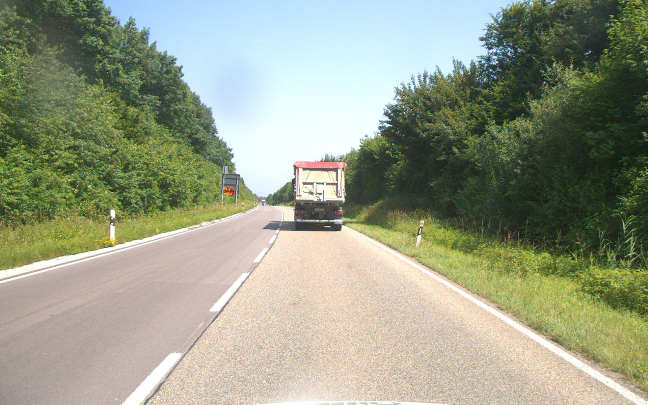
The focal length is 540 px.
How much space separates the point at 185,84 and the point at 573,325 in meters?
65.1

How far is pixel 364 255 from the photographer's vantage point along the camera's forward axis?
15375 mm

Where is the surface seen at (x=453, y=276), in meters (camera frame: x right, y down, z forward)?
(2.55, 1.50, 11.15)

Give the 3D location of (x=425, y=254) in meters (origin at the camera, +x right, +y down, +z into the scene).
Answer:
(2.59, 1.43, 14.74)

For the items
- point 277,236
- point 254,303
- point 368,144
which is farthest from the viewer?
point 368,144

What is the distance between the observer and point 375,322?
275 inches

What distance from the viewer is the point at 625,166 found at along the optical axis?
1512 centimetres

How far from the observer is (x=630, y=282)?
28.3 ft

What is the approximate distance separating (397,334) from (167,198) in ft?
114

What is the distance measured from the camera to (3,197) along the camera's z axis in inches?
678

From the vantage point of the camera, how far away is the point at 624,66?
49.8ft

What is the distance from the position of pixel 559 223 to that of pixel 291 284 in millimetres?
10606

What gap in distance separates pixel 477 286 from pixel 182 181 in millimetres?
37766

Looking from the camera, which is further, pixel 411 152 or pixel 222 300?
pixel 411 152

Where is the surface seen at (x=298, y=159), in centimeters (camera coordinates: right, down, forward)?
(-155, -188, 2708)

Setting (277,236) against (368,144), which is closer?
(277,236)

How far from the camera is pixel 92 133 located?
28081 millimetres

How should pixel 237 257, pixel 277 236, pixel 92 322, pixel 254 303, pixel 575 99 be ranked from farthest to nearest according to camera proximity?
pixel 277 236, pixel 575 99, pixel 237 257, pixel 254 303, pixel 92 322

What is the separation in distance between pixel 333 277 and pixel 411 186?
28.3m

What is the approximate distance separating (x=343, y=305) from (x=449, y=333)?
1.97 metres

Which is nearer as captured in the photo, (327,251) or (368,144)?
(327,251)

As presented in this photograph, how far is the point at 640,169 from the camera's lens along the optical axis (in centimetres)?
1445

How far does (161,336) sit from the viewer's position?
19.9 feet
